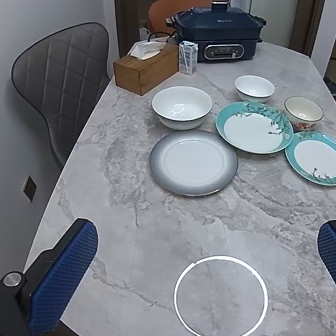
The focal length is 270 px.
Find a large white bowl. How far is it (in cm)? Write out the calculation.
Pixel: (181, 108)
Opposite edges: (152, 108), (211, 108)
Size in pixels = 211 - 152 = 59 px
True size ≈ 16.3 cm
Depth = focal length * true size / size in pixels = 270 * 16.3 / 59 = 74.6 cm
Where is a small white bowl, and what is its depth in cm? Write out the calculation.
Pixel: (254, 88)
Opposite edges: (234, 86), (274, 91)
Size in pixels = sqrt((274 - 234)^2 + (91 - 86)^2) = 40 px
True size ≈ 12.5 cm
Depth = focal length * true size / size in pixels = 270 * 12.5 / 40 = 84.4 cm
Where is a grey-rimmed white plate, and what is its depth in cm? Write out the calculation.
Pixel: (194, 162)
Opposite edges: (148, 163), (238, 163)
Size in pixels = 238 - 148 = 90 px
True size ≈ 21.4 cm
Depth = focal length * true size / size in pixels = 270 * 21.4 / 90 = 64.2 cm
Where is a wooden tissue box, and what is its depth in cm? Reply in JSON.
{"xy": [146, 68], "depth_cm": 80.2}
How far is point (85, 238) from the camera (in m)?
0.10
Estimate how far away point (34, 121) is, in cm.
108.1
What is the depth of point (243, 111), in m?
0.79
